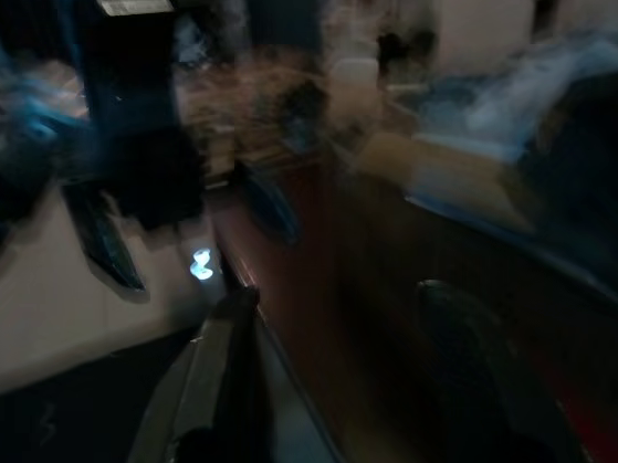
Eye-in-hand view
Estimate depth: the surface at x=203, y=338. (Unit: cm) Round it. -> 8 cm.
Let me know the depth of the surface at x=161, y=8. (Unit: cm) Round it. -> 20 cm.
quick check: the surface at x=111, y=119 or the surface at x=296, y=357 closer to cam? -> The surface at x=111, y=119.
How far apart, point to point, are the surface at x=148, y=442 and the surface at x=436, y=344? (Unit: cm) Round it. -> 6 cm.
Pick the farther one: the surface at x=155, y=422 or the surface at x=436, y=344. -> The surface at x=436, y=344.
Depth estimate for the surface at x=148, y=442, please. (Unit: cm) Round it. -> 6 cm.
Find the distance between the surface at x=111, y=119 and the surface at x=296, y=357. (Unit: cm) Round it. -> 27 cm.
What distance is there between the surface at x=155, y=422 and the surface at x=203, y=338? (Unit: cm) Round it. -> 2 cm.
